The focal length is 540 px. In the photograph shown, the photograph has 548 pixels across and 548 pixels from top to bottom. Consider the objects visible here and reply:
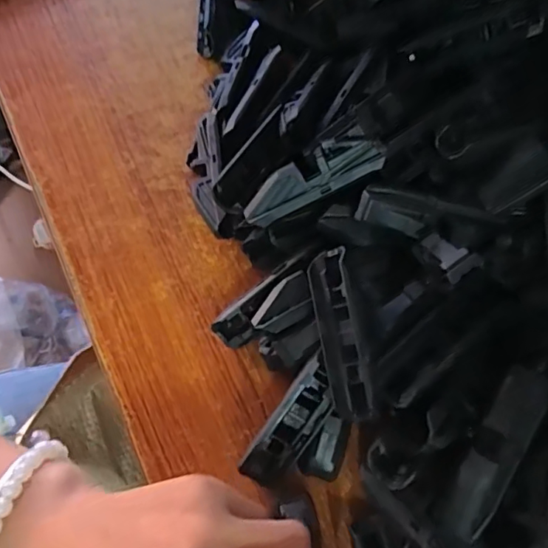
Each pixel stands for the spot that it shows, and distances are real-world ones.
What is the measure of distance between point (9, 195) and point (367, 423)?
2.807 ft

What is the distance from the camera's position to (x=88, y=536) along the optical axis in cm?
19.9

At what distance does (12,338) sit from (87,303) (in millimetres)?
611

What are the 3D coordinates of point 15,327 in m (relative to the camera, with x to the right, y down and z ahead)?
(-0.390, 0.081, 0.812)

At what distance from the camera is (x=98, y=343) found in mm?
277

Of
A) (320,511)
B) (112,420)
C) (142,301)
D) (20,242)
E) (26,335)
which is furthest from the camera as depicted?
(20,242)

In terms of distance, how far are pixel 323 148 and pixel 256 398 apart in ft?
0.420

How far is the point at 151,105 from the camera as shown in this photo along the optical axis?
329 mm

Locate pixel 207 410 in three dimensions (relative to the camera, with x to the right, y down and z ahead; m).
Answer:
(-0.033, 0.068, 0.270)

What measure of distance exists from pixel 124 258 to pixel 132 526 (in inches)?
5.73

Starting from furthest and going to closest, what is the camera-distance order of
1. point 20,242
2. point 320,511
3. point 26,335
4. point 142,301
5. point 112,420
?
point 20,242 > point 26,335 > point 112,420 > point 142,301 > point 320,511

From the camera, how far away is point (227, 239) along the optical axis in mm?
302

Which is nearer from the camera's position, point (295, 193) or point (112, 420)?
point (295, 193)

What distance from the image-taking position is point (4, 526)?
0.673 feet

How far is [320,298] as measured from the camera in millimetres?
241

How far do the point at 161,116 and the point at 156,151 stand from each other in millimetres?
24

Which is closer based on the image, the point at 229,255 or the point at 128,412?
the point at 128,412

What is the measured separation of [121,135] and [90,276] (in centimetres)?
9.2

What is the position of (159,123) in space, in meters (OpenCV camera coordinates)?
(-0.069, -0.091, 0.327)

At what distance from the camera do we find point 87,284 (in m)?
0.288

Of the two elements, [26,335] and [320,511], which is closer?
[320,511]

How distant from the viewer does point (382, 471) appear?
22.8 cm

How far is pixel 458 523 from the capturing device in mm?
217
